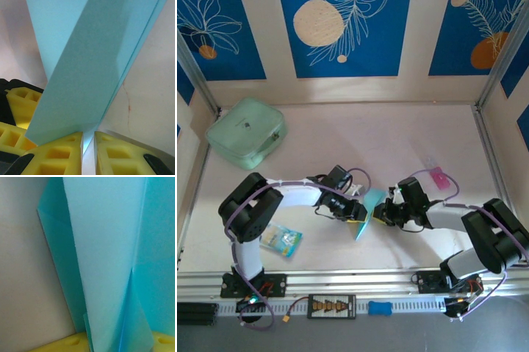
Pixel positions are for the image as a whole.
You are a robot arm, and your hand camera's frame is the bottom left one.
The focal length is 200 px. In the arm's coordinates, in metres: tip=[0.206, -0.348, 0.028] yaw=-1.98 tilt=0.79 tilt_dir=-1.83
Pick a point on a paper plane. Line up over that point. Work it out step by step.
Paper plane: pixel (156, 247)
Where the gripper would land: (118, 341)
Offset right in the image ≈ 0.008 m
Offset up in the image ≈ 0.046 m
Image right, in the arm's axes = (cos(yaw), sin(yaw)) = (cos(-1.98), sin(-1.98)) = (-0.398, -0.917)
Image up, in the arm's axes = (-sin(yaw), cos(yaw)) = (0.917, -0.398)
Move = offset right × image right + offset up × image up = 0.008 × (-0.398, -0.917) + 0.046 × (0.917, -0.398) = (0.039, -0.026) m
Goal = tip + move = (0.206, -0.348) + (0.039, -0.026) = (0.245, -0.374) m
Length of the move = √(0.039² + (-0.026)²) = 0.047 m
Lined up already (within 0.02 m)? 0.047 ≥ 0.02, so no
